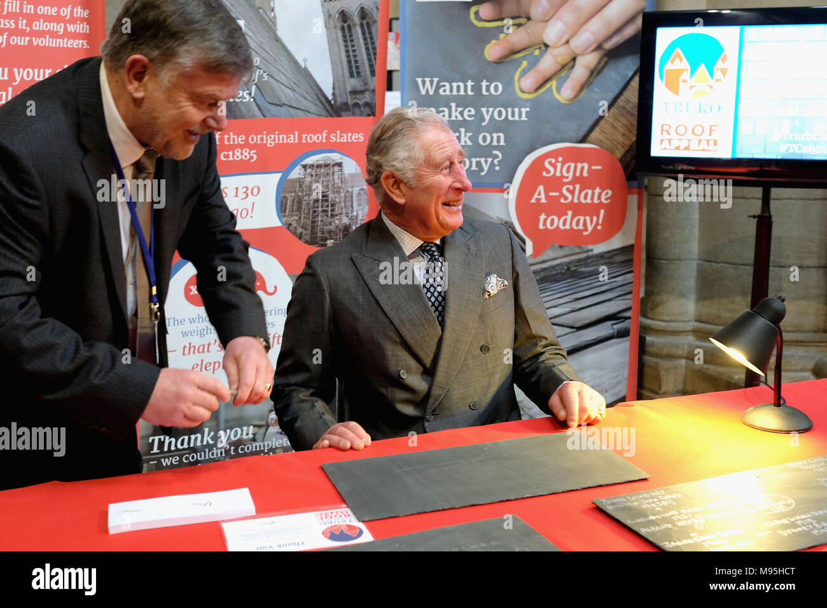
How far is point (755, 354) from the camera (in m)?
2.13
